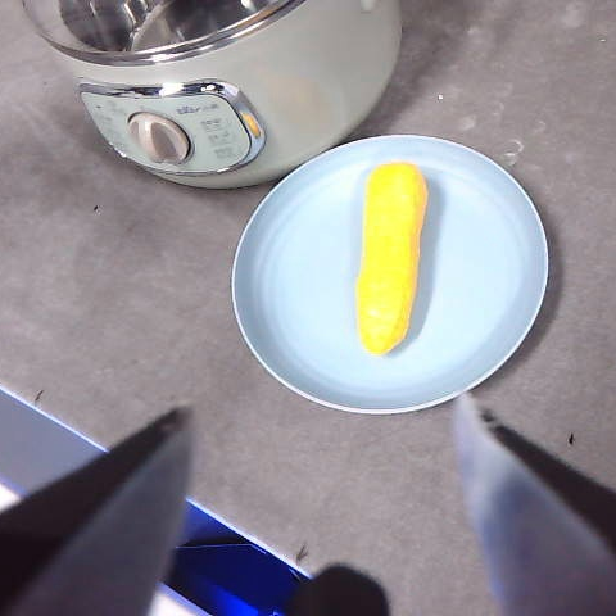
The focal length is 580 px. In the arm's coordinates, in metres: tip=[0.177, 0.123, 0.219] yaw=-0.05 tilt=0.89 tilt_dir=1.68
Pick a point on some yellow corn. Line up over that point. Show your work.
Yellow corn: at (394, 191)
Where the gripper would land: (400, 540)
Gap right in the picture ≈ 0.010 m
Gap up in the picture ≈ 0.201 m
Picture right, in the arm's axes = (cos(yaw), sin(yaw)) = (cos(-0.05), sin(-0.05)) = (0.999, -0.050)
Picture up, in the arm's axes = (-sin(yaw), cos(yaw)) = (0.050, 0.999)
Move = gap right * picture right + gap up * picture up = 0.010 * (0.999, -0.050) + 0.201 * (0.050, 0.999) = (0.020, 0.200) m
New position = tip + move = (0.177, 0.123) + (0.020, 0.200) = (0.197, 0.323) m
Length of the move = sqrt(0.020^2 + 0.200^2) = 0.201 m
Lined up before the move (within 0.02 m)? 0.201 >= 0.02, so no
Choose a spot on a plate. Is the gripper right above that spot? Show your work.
Plate: at (483, 259)
Where the gripper would land: (400, 540)
Gap right in the picture ≈ 0.063 m
Gap up in the picture ≈ 0.166 m
Picture right, in the arm's axes = (cos(yaw), sin(yaw)) = (cos(-0.05), sin(-0.05)) = (0.999, -0.050)
Picture up, in the arm's axes = (-sin(yaw), cos(yaw)) = (0.050, 0.999)
Move = gap right * picture right + gap up * picture up = 0.063 * (0.999, -0.050) + 0.166 * (0.050, 0.999) = (0.071, 0.163) m
New position = tip + move = (0.177, 0.123) + (0.071, 0.163) = (0.248, 0.286) m
Length of the move = sqrt(0.071^2 + 0.163^2) = 0.178 m
Lined up (within 0.02 m)? 0.178 >= 0.02, so no
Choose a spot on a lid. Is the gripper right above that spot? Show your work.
Lid: at (127, 32)
Where the gripper would land: (400, 540)
Gap right in the picture ≈ -0.191 m
Gap up in the picture ≈ 0.367 m
Picture right, in the arm's axes = (cos(yaw), sin(yaw)) = (cos(-0.05), sin(-0.05)) = (0.999, -0.050)
Picture up, in the arm's axes = (-sin(yaw), cos(yaw)) = (0.050, 0.999)
Move = gap right * picture right + gap up * picture up = -0.191 * (0.999, -0.050) + 0.367 * (0.050, 0.999) = (-0.172, 0.376) m
New position = tip + move = (0.177, 0.123) + (-0.172, 0.376) = (0.005, 0.499) m
Length of the move = sqrt((-0.172)^2 + 0.376^2) = 0.413 m
Lined up (within 0.02 m)? 0.413 >= 0.02, so no
